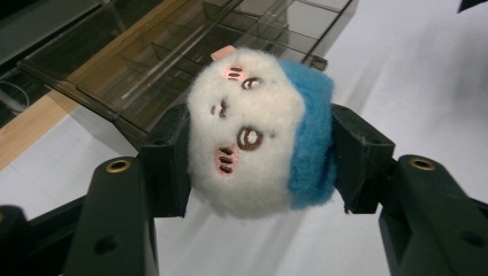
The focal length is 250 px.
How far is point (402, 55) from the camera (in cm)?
30.0
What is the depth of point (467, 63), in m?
0.281
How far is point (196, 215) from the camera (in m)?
0.219
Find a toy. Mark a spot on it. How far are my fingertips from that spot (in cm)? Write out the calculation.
Where the fingertips would meet: at (255, 127), depth ≈ 10.8 cm
Toy: at (259, 132), depth ≈ 7.6 cm
Ahead = object depth - fingertip depth = 7.6 - 10.8 = -3.2 cm
Right of the fingertips ≈ 0.0 cm
Down from the fingertips ≈ 0.3 cm
Straight-line distance = √(ahead² + right² + down²) = √((-3.2)² + 0.0² + 0.3²) = 3.2 cm
